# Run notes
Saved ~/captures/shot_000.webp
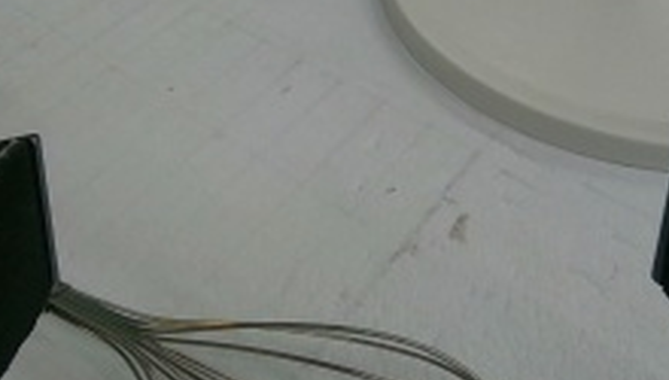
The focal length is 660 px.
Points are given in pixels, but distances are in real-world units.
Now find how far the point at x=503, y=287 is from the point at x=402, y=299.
29 millimeters

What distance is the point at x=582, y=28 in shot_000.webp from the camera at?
253 millimeters

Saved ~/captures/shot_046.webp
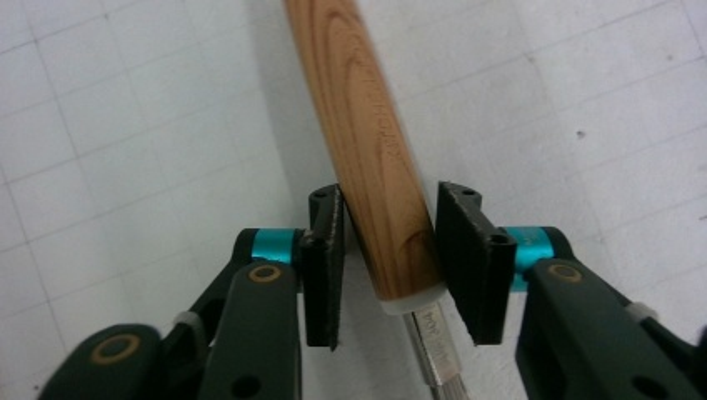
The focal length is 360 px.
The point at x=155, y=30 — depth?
110 millimeters

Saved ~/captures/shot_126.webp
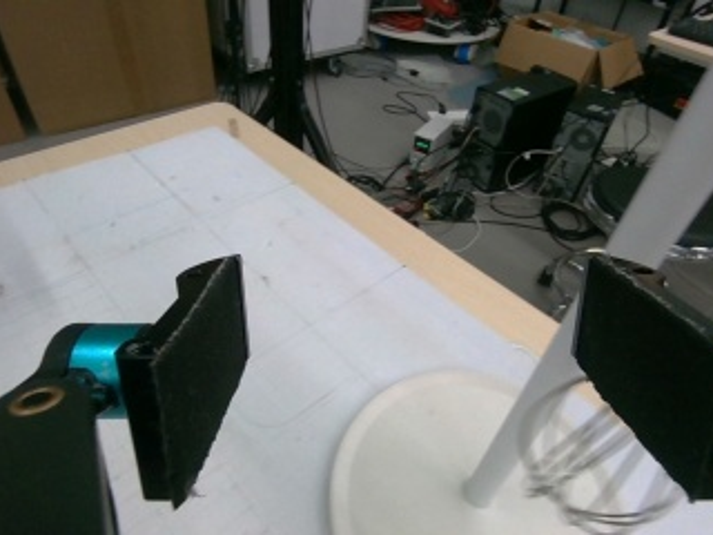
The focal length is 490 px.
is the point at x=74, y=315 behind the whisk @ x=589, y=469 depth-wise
Yep

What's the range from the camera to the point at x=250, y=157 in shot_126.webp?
662 millimeters

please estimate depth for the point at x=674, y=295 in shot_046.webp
106 millimeters

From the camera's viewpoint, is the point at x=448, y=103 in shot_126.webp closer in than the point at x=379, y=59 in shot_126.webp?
Yep

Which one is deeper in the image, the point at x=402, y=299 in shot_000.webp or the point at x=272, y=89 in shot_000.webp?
The point at x=272, y=89 in shot_000.webp

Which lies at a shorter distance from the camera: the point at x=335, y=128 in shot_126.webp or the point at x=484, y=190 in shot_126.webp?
The point at x=484, y=190 in shot_126.webp

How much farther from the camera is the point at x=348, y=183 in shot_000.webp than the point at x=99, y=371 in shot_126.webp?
144 millimeters

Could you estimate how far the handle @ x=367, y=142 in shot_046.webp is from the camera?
90 millimeters

